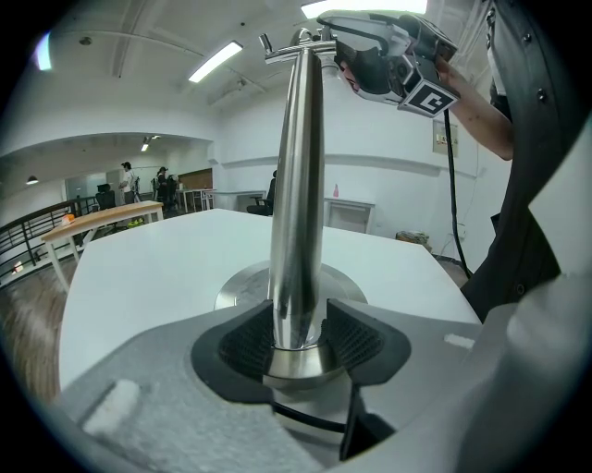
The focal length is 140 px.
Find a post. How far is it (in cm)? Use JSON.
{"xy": [297, 229], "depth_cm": 8.2}
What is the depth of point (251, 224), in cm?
46.0
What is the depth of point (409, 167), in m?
1.719
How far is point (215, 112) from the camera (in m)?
2.723
